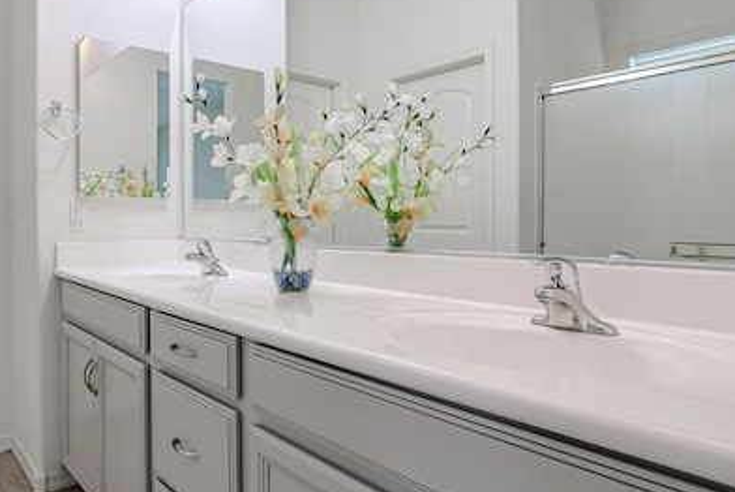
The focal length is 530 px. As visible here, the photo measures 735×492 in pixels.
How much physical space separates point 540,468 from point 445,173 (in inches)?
33.3

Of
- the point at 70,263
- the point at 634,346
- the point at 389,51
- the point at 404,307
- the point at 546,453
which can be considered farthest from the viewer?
the point at 70,263

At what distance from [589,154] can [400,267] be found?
1.64 ft

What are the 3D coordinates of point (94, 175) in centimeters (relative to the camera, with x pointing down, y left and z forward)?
(-28, 108, 195)

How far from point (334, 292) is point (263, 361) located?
0.49 metres

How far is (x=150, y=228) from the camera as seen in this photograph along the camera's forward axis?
2.15 m

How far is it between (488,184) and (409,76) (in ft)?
1.18

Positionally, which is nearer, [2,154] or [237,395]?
[237,395]

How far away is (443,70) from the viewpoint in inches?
51.5

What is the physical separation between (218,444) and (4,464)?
65.3 inches

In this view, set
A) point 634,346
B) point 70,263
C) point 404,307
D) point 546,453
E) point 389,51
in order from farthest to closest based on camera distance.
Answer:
point 70,263
point 389,51
point 404,307
point 634,346
point 546,453

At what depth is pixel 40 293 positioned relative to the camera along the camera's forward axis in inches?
71.7

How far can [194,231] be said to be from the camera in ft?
7.18

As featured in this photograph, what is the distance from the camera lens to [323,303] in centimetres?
120

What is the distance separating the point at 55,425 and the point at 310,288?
4.04 feet

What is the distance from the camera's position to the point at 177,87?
86.1 inches

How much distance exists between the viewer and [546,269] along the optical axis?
1026 mm

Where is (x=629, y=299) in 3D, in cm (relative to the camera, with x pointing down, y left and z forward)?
(9, -45, 105)

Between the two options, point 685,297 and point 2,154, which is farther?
point 2,154

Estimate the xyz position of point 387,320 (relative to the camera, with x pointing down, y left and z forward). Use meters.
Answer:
(0.14, -0.03, 1.04)

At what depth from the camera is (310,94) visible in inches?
64.5

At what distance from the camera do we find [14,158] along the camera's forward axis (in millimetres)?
2089

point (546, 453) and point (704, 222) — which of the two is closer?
point (546, 453)
